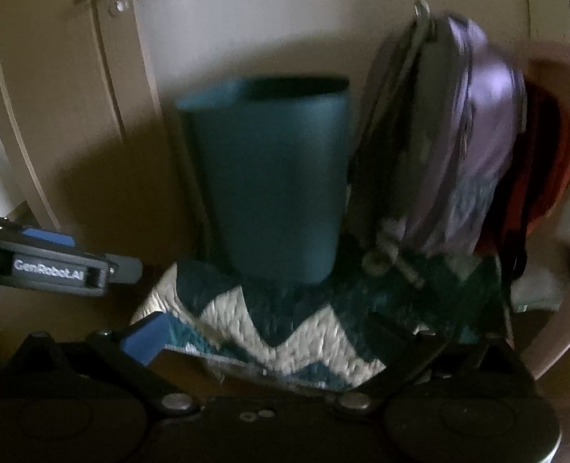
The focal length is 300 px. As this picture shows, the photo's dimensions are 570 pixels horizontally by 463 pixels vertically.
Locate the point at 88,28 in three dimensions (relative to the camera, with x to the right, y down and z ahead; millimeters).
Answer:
(-530, -574, 543)

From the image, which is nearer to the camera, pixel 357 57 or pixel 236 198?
pixel 236 198

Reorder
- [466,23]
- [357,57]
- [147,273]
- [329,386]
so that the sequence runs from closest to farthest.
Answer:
[466,23], [329,386], [357,57], [147,273]

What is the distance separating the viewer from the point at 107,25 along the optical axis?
54.4cm

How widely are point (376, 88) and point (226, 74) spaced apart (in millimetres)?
412

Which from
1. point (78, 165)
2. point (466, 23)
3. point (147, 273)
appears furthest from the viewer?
point (147, 273)

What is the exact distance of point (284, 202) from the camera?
1.177 feet

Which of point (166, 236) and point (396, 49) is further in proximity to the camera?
point (166, 236)

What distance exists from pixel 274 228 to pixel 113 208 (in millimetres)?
814

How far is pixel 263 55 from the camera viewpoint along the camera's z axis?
64.5 cm

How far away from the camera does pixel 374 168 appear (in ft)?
1.62

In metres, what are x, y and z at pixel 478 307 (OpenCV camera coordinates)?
(0.302, 0.114, 0.383)

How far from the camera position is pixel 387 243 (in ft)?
1.44

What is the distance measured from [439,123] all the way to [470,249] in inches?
9.10

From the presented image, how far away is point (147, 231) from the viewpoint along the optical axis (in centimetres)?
99.1

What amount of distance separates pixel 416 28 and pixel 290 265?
1.407 ft

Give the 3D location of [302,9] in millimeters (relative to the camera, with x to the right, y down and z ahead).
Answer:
(46, -511, 545)

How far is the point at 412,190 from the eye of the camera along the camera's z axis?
1.309ft

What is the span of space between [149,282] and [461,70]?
1105mm

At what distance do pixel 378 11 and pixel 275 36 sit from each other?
251 mm

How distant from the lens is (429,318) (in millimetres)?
382

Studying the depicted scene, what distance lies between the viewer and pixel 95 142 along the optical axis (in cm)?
77.6

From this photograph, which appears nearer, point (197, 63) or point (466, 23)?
point (466, 23)
